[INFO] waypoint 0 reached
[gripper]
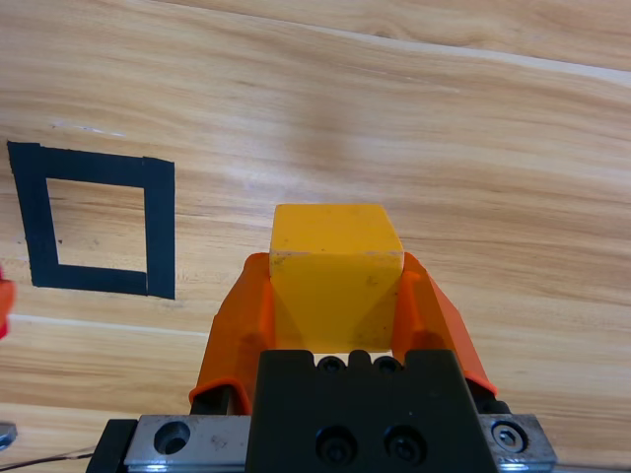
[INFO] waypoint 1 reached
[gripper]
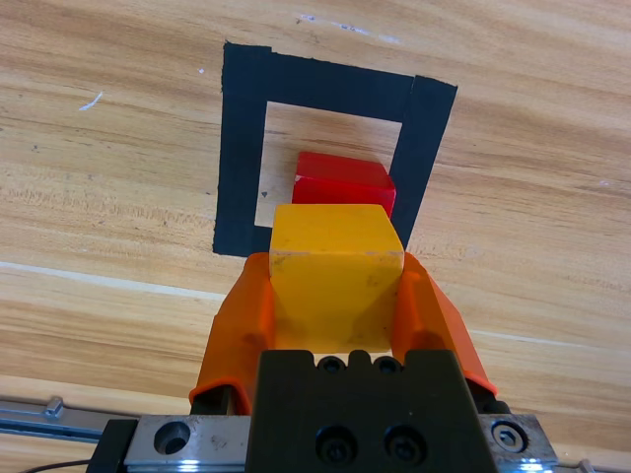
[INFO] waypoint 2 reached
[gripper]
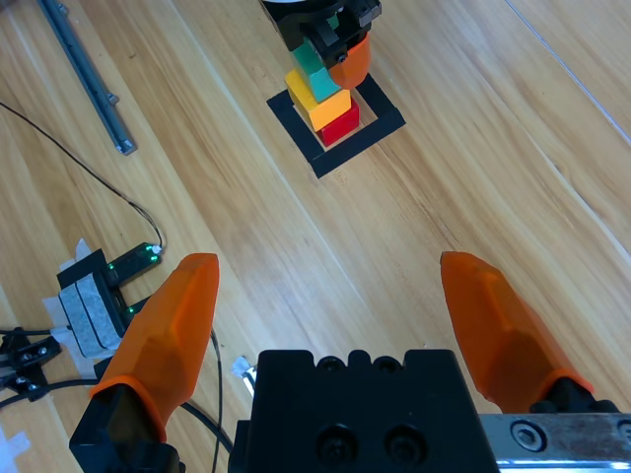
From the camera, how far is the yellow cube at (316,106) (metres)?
0.315 m
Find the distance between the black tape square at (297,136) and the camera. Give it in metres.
0.390 m
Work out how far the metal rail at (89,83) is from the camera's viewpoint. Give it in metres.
0.412 m
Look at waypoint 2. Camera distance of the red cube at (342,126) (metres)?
0.365 m
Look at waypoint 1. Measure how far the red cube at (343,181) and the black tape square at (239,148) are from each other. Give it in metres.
0.062 m
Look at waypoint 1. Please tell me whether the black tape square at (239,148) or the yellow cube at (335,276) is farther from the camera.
The black tape square
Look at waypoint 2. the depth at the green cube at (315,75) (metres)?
0.269 m
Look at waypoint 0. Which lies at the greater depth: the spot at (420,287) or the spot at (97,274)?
The spot at (97,274)
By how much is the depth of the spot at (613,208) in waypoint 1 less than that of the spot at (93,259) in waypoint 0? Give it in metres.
0.075 m
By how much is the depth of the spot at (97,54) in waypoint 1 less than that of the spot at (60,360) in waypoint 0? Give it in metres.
0.139 m
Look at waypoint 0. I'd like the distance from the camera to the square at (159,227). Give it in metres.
0.261 m
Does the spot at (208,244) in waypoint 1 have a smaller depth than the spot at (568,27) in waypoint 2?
Yes
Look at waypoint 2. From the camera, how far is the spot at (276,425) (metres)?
0.068 m
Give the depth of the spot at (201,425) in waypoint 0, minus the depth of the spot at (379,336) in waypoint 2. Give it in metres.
-0.277 m
